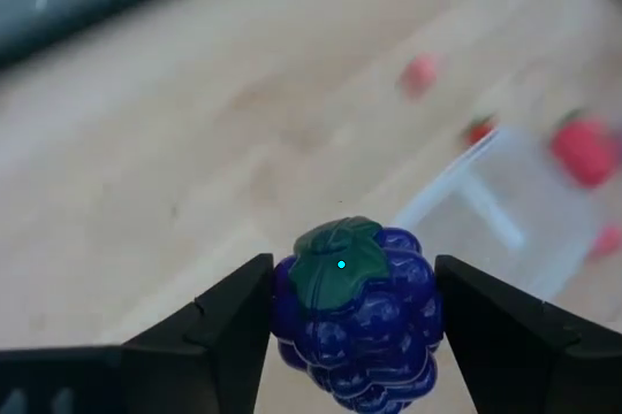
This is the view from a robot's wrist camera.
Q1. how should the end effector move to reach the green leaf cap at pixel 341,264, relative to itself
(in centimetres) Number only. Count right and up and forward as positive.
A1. [-0.6, 1.1, -1.4]

